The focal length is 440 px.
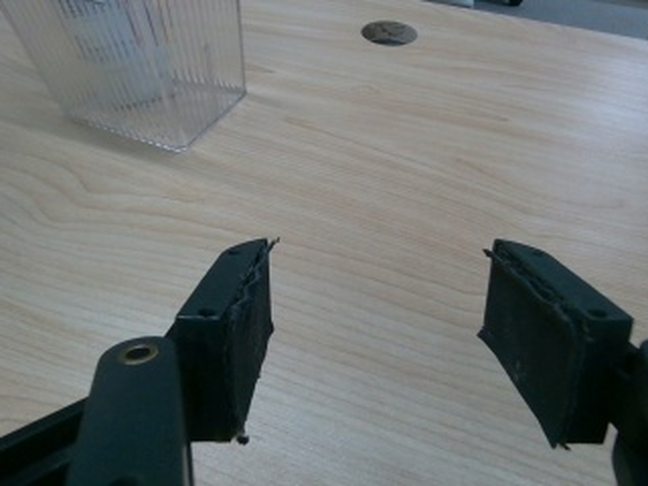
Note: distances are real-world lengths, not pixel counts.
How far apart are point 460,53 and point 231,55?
19.5 centimetres

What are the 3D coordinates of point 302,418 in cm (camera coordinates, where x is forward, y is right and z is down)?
(16.8, -0.8, 6.7)

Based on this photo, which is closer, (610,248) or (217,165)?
(610,248)

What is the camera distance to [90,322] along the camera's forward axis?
195 millimetres

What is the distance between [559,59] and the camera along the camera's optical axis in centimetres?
35.6

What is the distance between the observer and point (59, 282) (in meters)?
0.209

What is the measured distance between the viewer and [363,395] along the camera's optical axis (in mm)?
173

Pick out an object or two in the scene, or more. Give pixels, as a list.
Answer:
- clear ribbed plastic box [130,61]

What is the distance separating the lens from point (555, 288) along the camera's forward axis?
8.0cm

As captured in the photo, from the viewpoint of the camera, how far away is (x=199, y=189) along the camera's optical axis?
0.827 feet

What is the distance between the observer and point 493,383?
6.92 inches

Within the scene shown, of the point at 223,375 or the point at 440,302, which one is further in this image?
the point at 440,302

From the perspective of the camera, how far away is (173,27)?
0.229m

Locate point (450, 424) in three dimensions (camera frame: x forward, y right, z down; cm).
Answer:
(16.6, 4.8, 6.9)

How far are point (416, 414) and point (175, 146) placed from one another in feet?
0.668

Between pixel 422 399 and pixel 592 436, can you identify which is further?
pixel 422 399

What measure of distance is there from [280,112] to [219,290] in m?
0.243

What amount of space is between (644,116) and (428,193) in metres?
0.188
